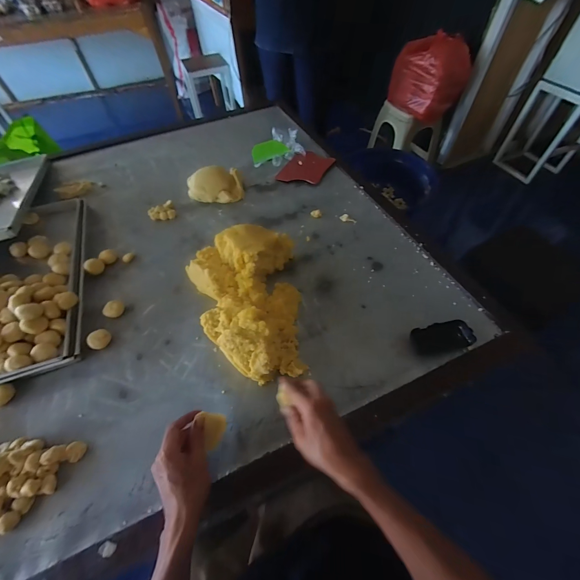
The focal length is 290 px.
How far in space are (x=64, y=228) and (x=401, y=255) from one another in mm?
836

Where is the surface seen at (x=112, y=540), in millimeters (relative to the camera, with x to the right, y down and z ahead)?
(-240, 338, 385)

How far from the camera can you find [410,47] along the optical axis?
145.4 cm

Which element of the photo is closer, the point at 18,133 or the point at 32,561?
the point at 32,561

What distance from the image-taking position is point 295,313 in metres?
0.58

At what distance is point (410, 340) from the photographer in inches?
20.82

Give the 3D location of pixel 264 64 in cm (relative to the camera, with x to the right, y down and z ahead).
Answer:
(-12.9, -112.5, 142.3)

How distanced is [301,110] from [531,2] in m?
1.11

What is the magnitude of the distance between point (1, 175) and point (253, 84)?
1462mm

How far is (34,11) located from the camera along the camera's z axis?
179.8 centimetres

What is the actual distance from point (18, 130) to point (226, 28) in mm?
1411

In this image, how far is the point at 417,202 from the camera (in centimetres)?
118.4

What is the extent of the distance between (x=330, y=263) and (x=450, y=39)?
4.798 ft

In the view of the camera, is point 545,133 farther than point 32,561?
Yes

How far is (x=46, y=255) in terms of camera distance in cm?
69.1

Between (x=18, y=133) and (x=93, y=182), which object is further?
(x=18, y=133)

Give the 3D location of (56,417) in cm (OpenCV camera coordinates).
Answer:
(-39.8, 21.8, 48.7)

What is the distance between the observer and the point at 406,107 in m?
1.54

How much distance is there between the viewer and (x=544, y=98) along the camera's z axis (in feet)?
6.00

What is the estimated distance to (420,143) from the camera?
5.674ft

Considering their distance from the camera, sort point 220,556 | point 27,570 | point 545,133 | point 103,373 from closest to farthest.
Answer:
point 27,570 < point 220,556 < point 103,373 < point 545,133

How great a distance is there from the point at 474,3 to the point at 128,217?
6.332 ft

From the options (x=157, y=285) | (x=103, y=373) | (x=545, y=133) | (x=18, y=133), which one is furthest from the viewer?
(x=545, y=133)
